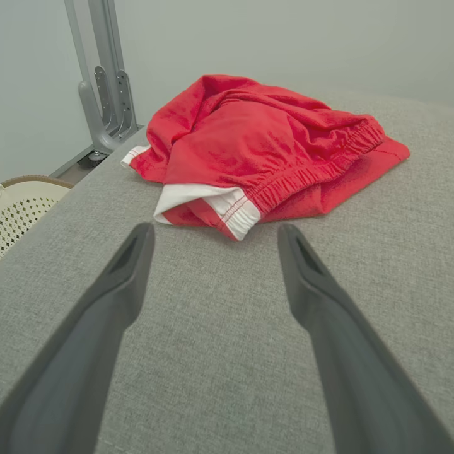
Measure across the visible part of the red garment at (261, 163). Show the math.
Real size ≈ 18.9 cm
Edges: (147, 136), (362, 187)
Apparent size = √((362 − 147)² + (187 − 136)²) = 221 px
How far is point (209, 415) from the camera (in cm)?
14.9
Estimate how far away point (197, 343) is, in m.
0.171
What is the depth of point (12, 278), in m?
0.217
